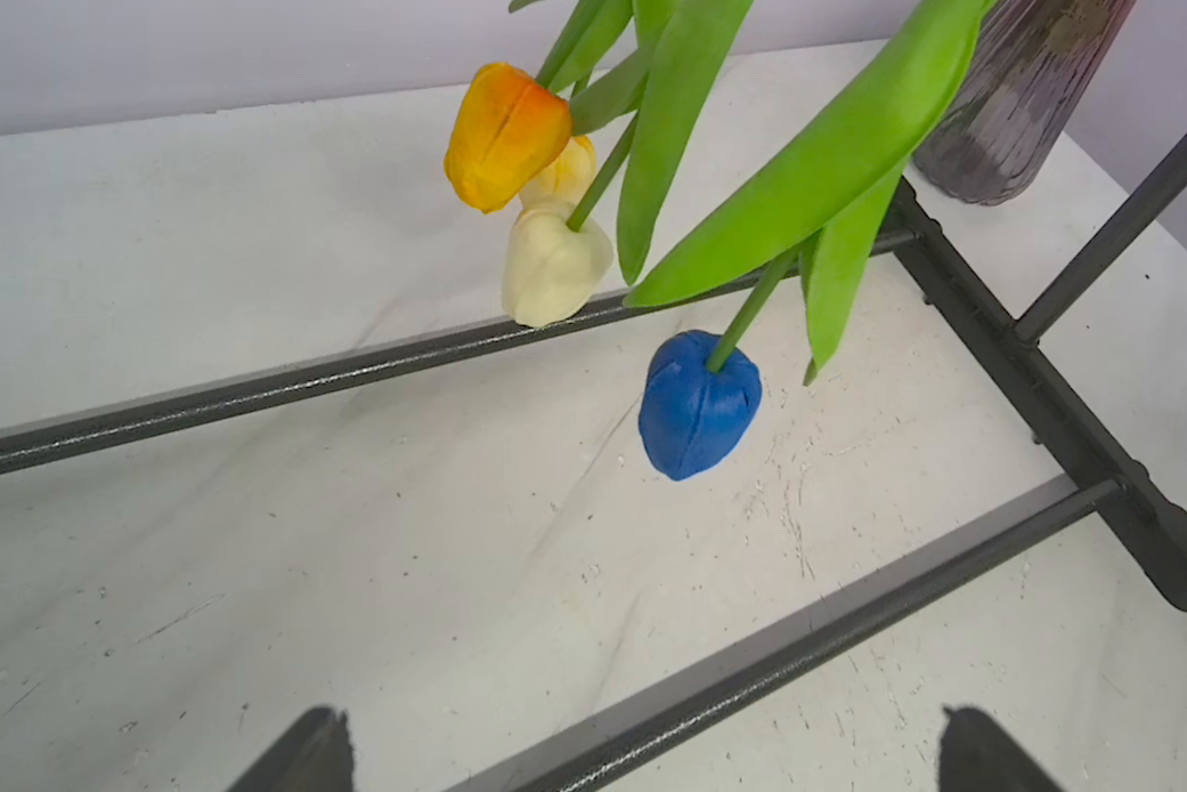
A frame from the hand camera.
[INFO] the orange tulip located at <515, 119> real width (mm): 29
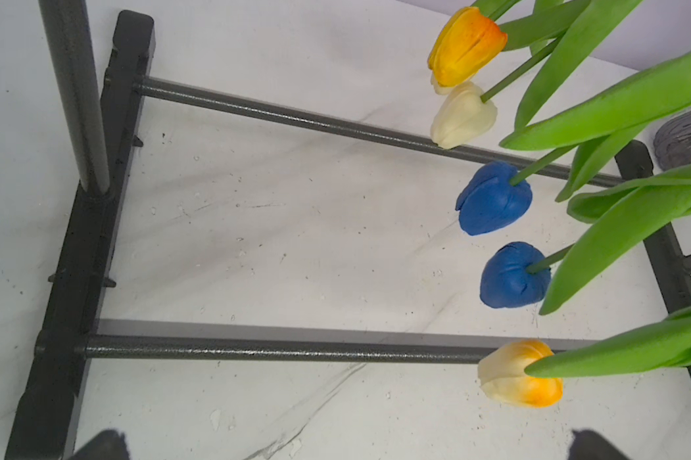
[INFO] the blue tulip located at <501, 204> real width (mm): 37
